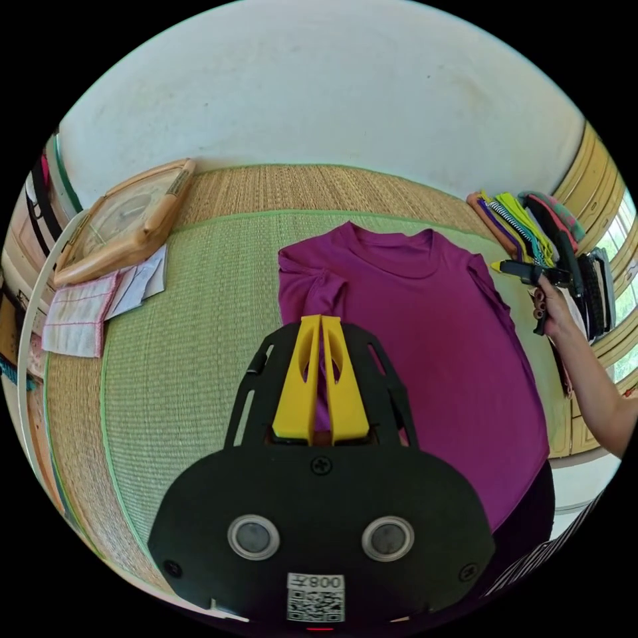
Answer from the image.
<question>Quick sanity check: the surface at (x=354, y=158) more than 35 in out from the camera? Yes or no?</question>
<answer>no</answer>
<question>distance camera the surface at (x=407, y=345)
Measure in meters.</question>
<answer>~0.281 m</answer>
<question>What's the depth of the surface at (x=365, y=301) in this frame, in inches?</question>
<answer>~11.7 in</answer>
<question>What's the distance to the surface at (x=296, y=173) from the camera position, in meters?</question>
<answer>~0.449 m</answer>
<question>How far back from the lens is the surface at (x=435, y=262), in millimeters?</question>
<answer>~371 mm</answer>
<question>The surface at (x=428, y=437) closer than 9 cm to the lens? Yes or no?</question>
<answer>no</answer>
